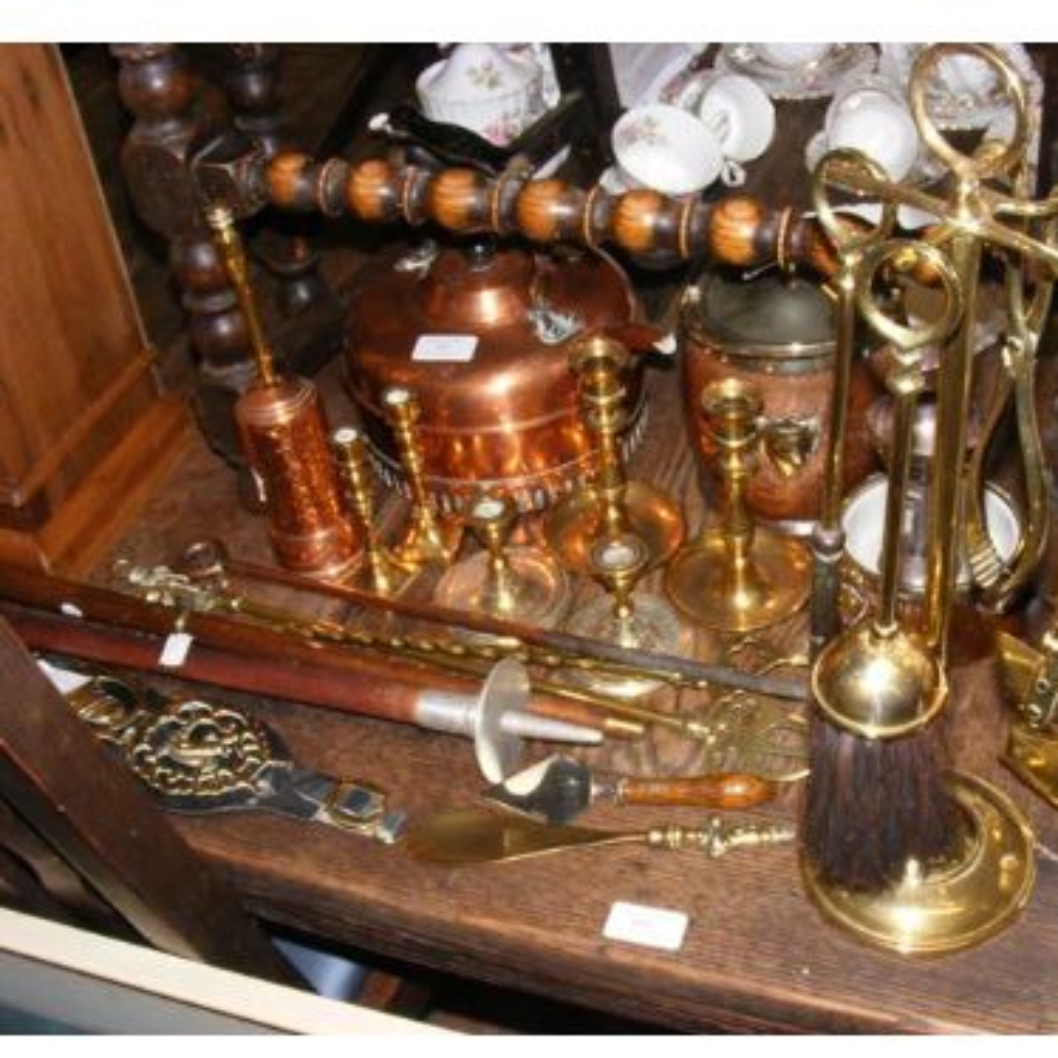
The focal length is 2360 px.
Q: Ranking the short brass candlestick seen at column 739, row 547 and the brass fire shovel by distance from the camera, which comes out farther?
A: The short brass candlestick
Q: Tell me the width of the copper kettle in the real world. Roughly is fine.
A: 0.2 metres
